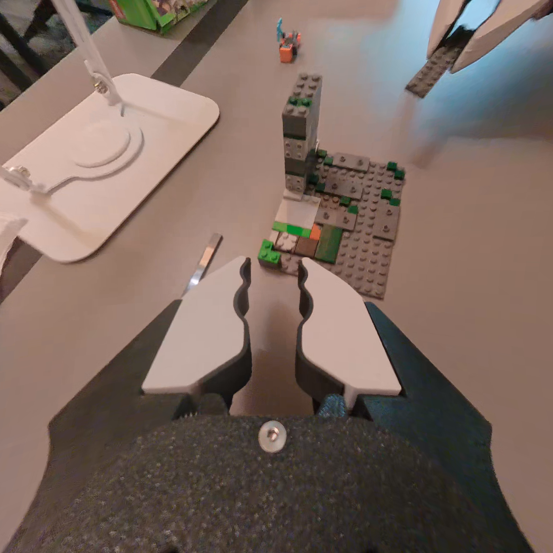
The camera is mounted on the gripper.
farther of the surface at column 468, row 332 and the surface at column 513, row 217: the surface at column 513, row 217
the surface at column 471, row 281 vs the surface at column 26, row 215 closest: the surface at column 471, row 281
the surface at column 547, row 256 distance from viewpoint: 18 cm
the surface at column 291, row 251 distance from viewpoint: 19 cm
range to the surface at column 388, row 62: 27 cm
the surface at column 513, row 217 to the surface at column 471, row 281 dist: 7 cm
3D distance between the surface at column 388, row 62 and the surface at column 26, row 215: 42 cm
